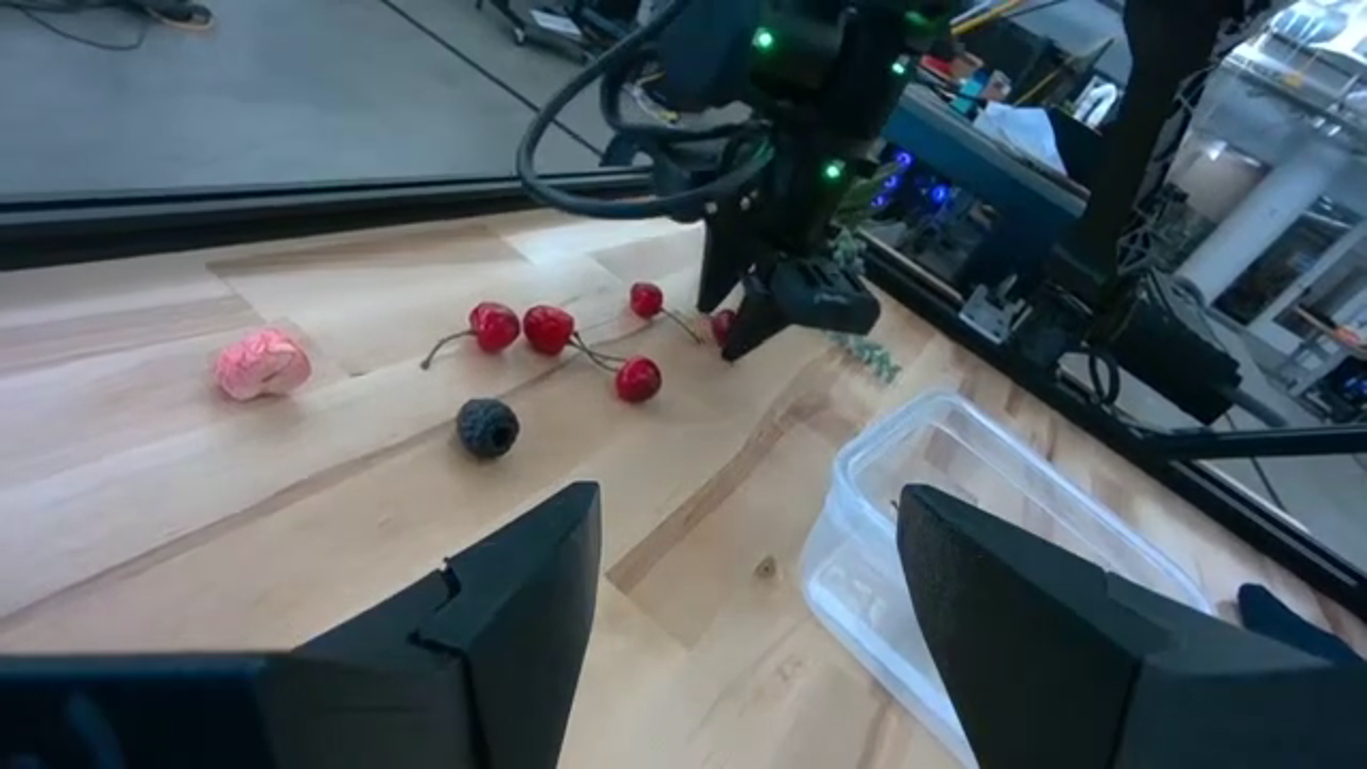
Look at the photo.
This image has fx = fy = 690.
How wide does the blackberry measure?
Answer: 26 millimetres
